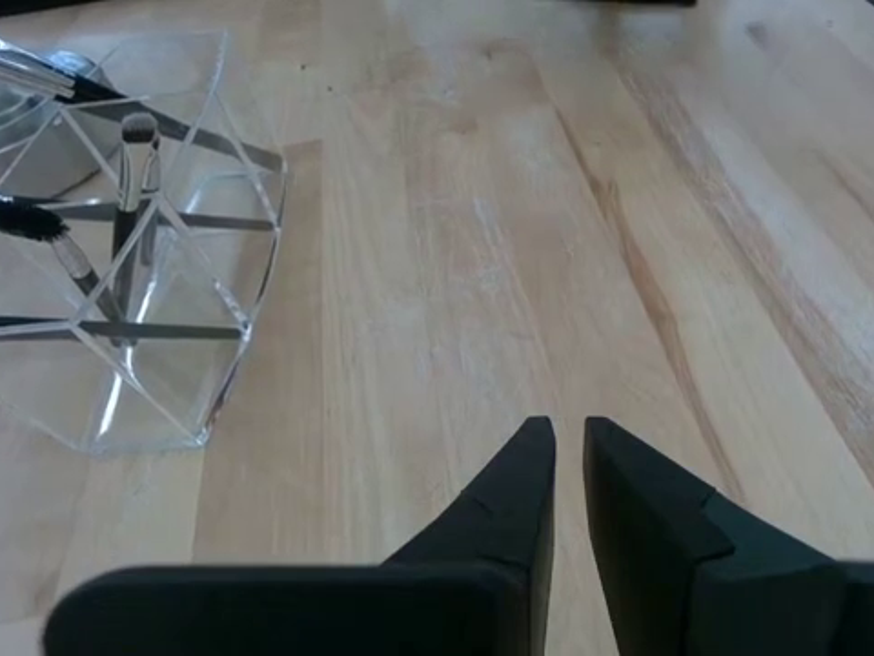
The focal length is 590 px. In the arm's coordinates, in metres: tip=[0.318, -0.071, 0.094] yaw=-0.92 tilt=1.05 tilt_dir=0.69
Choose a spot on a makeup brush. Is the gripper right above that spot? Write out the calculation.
Makeup brush: at (24, 221)
Going straight down, the gripper lands at: (562, 600)
Offset right in the picture: about -0.119 m
Offset up in the picture: about 0.050 m
Picture right, in the arm's axes = (cos(yaw), sin(yaw)) = (cos(-0.92), sin(-0.92)) = (0.606, -0.796)
Picture up, in the arm's axes = (-sin(yaw), cos(yaw)) = (0.796, 0.606)
Move = offset right * picture right + offset up * picture up = -0.119 * (0.606, -0.796) + 0.050 * (0.796, 0.606) = (-0.032, 0.125) m
New position = tip + move = (0.318, -0.071) + (-0.032, 0.125) = (0.286, 0.054) m
Distance to move = sqrt((-0.032)^2 + 0.125^2) = 0.129 m
Lined up (within 0.02 m)? 0.129 >= 0.02, so no
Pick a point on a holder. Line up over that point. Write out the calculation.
Holder: at (175, 354)
Going straight down, the gripper lands at: (562, 600)
Offset right in the picture: about -0.167 m
Offset up in the picture: about 0.108 m
Picture right, in the arm's axes = (cos(yaw), sin(yaw)) = (cos(-0.92), sin(-0.92)) = (0.606, -0.796)
Picture up, in the arm's axes = (-sin(yaw), cos(yaw)) = (0.796, 0.606)
Move = offset right * picture right + offset up * picture up = -0.167 * (0.606, -0.796) + 0.108 * (0.796, 0.606) = (-0.015, 0.198) m
New position = tip + move = (0.318, -0.071) + (-0.015, 0.198) = (0.303, 0.127) m
Distance to move = sqrt((-0.015)^2 + 0.198^2) = 0.199 m
Lined up to begin with (within 0.02 m)? 0.199 >= 0.02, so no
